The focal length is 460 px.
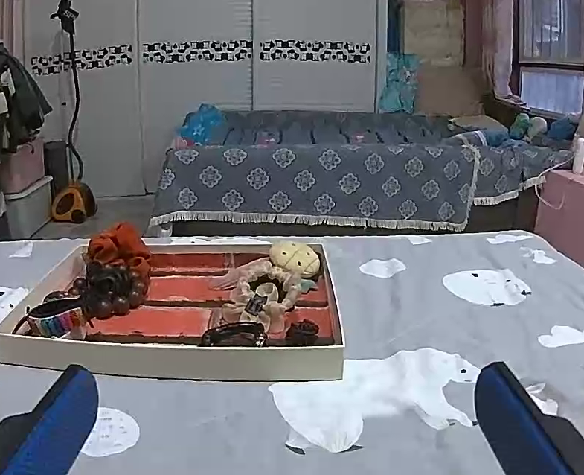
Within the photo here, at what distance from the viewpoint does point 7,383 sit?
0.35 metres

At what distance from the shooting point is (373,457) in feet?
0.95

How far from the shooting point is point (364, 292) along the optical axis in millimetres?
534

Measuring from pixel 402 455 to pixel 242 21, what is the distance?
3.67 m

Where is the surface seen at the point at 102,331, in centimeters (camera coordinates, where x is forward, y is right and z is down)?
(44.3, -19.7, 9.8)

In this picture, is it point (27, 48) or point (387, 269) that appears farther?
point (27, 48)

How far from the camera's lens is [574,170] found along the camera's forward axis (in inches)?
72.35

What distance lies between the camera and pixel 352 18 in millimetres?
3479

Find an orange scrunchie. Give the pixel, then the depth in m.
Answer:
(117,241), 0.555 m

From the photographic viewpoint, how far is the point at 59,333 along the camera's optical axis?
386 millimetres

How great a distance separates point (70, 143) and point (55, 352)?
11.097ft

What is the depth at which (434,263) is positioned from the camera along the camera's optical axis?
0.60 m

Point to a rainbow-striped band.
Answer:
[56,323]

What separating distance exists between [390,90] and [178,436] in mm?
3785

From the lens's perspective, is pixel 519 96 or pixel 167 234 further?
pixel 519 96

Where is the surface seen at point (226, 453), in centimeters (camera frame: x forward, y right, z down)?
(29.7, -4.5, 15.2)

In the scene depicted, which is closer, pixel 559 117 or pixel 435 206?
pixel 435 206

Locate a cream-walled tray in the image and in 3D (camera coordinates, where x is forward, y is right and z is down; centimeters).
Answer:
(164, 359), at (36.9, -10.8, 10.3)

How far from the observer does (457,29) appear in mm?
3660

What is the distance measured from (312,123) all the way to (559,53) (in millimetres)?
2040
